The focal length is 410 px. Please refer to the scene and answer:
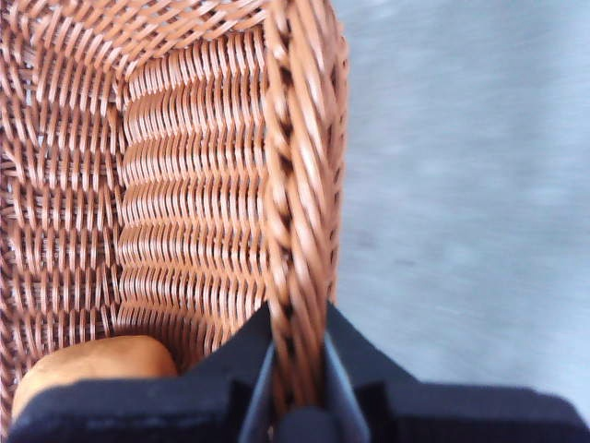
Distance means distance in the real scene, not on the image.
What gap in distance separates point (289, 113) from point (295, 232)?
0.092ft

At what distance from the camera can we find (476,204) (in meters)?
0.24

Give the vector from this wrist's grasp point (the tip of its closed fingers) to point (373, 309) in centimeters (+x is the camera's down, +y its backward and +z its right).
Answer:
(2.8, -11.9, 4.3)

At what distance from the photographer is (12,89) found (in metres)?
0.20

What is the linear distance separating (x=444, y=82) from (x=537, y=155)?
6.8 cm

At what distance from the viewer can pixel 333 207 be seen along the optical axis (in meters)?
0.11

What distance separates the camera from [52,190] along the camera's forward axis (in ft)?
0.70

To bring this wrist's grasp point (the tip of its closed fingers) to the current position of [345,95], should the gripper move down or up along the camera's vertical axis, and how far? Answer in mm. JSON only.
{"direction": "up", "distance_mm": 61}

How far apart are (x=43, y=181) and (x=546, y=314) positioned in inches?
10.51

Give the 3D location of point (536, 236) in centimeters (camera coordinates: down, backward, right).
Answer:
(0.9, -22.5, 12.6)

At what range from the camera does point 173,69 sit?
0.21 metres

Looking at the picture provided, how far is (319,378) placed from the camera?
0.10 metres

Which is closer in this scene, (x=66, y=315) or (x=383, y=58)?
(x=66, y=315)

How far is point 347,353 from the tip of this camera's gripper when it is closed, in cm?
4.4

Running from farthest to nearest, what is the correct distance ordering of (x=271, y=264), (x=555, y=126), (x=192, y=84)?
1. (x=555, y=126)
2. (x=192, y=84)
3. (x=271, y=264)

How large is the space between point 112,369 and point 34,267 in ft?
0.25

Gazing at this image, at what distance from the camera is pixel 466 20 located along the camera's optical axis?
25.3 cm

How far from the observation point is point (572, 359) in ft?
0.69

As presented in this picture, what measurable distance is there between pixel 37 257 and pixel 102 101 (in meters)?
0.09

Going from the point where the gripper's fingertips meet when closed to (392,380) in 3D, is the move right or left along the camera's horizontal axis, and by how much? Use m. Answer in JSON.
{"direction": "right", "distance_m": 0.018}

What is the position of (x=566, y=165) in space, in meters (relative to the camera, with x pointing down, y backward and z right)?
(-0.029, -0.224, 0.142)

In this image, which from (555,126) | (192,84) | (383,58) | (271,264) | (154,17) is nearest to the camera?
(271,264)

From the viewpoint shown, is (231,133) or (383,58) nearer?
(231,133)

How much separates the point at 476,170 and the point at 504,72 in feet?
0.19

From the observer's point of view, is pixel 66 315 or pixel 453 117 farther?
pixel 453 117

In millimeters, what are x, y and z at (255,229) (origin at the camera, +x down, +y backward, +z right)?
(4, -183, -21)

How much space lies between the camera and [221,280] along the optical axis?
0.19 m
